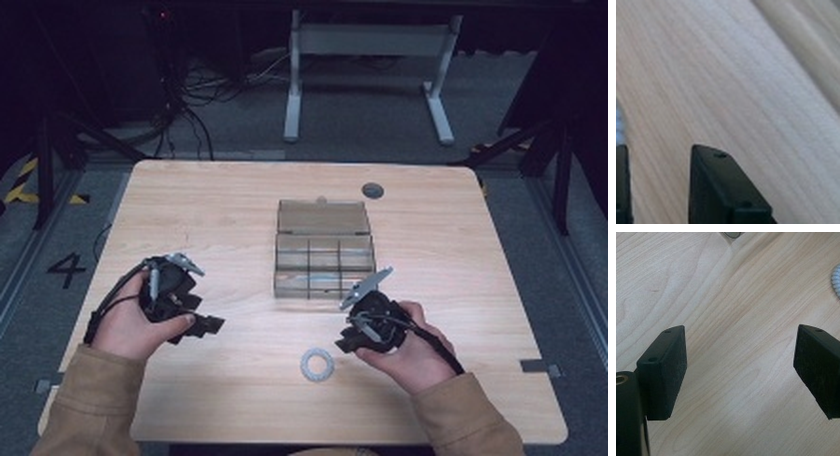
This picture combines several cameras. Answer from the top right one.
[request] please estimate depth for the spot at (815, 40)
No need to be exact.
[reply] 170 mm
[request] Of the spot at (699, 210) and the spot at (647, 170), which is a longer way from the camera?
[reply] The spot at (647, 170)
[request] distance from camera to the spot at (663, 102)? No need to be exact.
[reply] 155 mm
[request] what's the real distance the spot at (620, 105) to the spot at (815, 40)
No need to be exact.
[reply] 81 mm
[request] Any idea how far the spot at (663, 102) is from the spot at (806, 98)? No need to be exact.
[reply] 54 mm
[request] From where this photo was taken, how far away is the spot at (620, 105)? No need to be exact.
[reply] 153 mm
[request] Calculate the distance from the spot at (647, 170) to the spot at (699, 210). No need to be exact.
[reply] 61 mm
